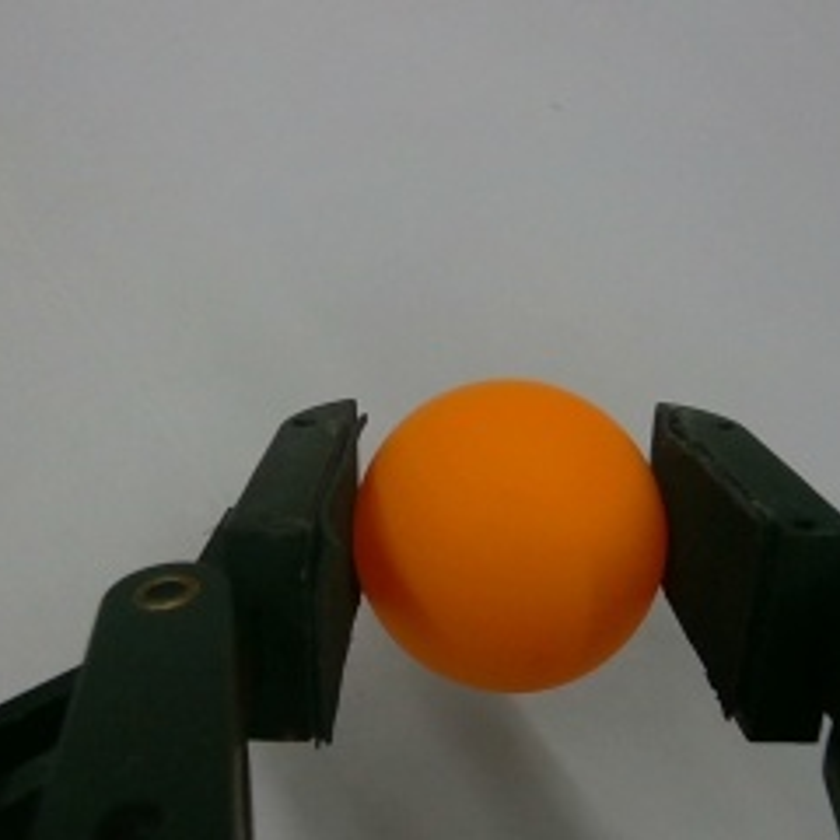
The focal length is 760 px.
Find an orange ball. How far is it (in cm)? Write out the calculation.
Pixel: (509, 540)
Endpoints: (509, 383), (509, 691)
Size in pixels = 691 - 383 = 308 px
Actual size ≈ 3.5 cm
Distance = focal length · actual size / size in pixels = 760 · 3.5 / 308 = 8.6 cm
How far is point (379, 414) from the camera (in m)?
0.165
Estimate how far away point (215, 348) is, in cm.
16.9
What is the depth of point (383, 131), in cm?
20.6
